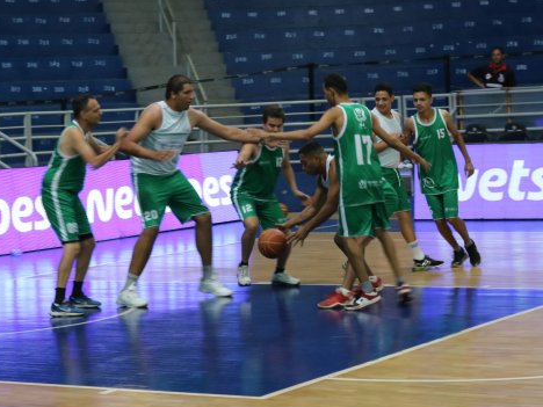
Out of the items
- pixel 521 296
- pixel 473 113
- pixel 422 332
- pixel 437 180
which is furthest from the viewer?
pixel 473 113

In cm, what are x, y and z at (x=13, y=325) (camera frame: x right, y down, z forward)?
(-208, 98, 1031)

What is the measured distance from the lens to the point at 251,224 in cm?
1206

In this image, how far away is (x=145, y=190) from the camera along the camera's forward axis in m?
10.9

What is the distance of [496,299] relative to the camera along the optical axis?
1070 cm

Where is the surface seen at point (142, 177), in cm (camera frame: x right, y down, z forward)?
(-111, -22, 1092)

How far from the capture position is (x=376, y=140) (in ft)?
42.4

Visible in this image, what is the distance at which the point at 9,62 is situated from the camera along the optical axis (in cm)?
2351

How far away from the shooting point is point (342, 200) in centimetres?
1016

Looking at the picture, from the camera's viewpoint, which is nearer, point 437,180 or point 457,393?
point 457,393

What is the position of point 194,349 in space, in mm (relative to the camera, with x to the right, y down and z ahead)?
(-531, 1006, 8767)

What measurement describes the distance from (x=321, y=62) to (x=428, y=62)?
2132 millimetres

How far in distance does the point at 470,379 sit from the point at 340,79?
3.42 meters

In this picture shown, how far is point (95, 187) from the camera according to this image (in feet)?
58.3

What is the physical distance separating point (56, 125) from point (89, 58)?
4.26 m

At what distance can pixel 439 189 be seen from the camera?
43.0ft

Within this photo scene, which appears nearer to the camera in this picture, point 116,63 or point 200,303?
point 200,303

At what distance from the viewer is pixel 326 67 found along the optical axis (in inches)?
979

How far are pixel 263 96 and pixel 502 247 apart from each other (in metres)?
10.9

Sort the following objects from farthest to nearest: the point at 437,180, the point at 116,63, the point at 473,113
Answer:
the point at 116,63, the point at 473,113, the point at 437,180

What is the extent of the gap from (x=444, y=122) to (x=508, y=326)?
13.9 ft

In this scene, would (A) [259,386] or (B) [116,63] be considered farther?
(B) [116,63]

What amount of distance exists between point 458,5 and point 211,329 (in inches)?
690
